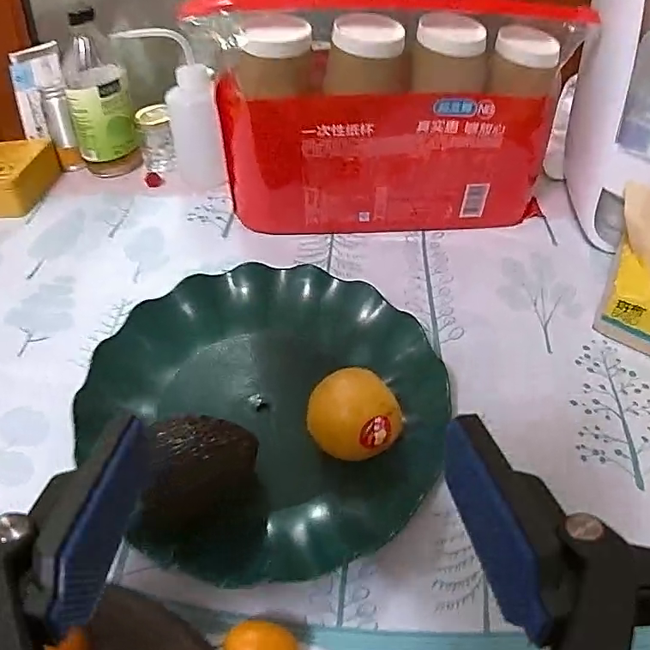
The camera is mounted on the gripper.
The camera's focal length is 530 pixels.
| front-most of the orange seen at 352,411, the green plate | the orange |
| estimated width of the orange seen at 352,411 | 2 in |
| depth at the avocado seen at 200,457 | 10 in |
